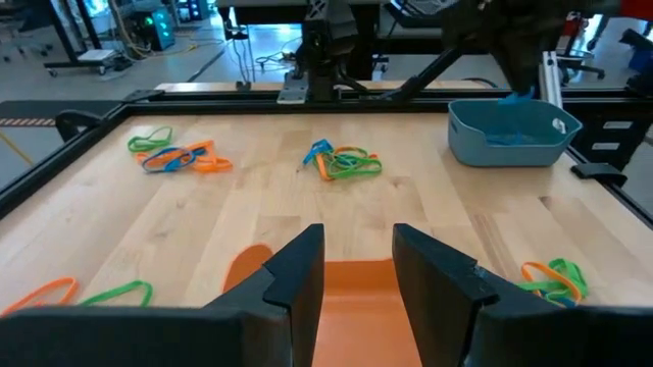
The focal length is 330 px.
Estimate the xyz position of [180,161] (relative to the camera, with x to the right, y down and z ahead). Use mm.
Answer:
(-211, -36, 466)

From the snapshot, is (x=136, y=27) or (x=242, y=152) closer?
(x=242, y=152)

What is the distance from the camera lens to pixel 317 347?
24.8 centimetres

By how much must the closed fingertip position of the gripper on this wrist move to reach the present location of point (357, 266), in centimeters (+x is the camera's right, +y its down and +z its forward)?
(1.3, 4.6, 16.1)

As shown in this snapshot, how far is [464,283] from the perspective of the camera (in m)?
0.07

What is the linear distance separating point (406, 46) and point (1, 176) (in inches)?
100.06

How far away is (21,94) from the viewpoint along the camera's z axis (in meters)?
3.18

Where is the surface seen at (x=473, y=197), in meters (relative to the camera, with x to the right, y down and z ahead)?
(0.174, 0.013, 0.397)

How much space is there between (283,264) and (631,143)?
2.567 ft

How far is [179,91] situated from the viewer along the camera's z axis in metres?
0.67

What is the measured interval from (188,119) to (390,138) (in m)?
0.36

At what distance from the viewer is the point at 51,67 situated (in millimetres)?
3697

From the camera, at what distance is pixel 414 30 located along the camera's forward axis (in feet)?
2.82

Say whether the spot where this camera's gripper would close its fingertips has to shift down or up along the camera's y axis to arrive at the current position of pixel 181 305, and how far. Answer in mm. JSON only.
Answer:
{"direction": "down", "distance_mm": 83}

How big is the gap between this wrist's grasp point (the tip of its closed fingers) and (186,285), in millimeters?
246

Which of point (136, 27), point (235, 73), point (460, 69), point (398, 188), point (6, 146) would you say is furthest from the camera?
point (136, 27)

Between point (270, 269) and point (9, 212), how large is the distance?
1.578 ft

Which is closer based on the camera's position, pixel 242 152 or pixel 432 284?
pixel 432 284

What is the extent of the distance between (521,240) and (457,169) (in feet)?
0.45

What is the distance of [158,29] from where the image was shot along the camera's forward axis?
448.0 centimetres

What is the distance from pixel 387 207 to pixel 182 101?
1.542ft

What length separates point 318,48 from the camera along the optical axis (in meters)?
0.54

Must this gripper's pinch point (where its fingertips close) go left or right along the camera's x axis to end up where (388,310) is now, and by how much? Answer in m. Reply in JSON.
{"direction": "right", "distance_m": 0.038}

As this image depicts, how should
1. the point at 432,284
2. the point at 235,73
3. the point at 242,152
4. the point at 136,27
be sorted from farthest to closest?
the point at 136,27 > the point at 235,73 > the point at 242,152 > the point at 432,284

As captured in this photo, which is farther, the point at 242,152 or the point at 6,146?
the point at 6,146

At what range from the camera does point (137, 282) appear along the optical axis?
11.78 inches

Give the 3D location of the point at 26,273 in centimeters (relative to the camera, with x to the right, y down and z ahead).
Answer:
(-29.0, 8.3, 31.3)
